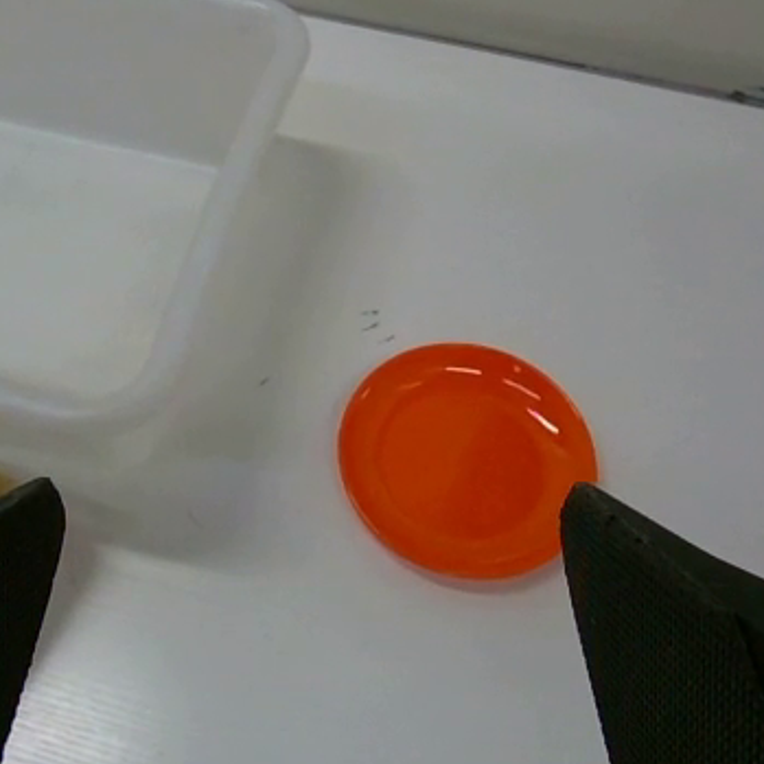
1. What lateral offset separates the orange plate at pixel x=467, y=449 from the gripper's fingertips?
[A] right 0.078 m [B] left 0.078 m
A
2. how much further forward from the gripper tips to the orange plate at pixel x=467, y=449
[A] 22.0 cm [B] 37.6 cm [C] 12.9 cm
A
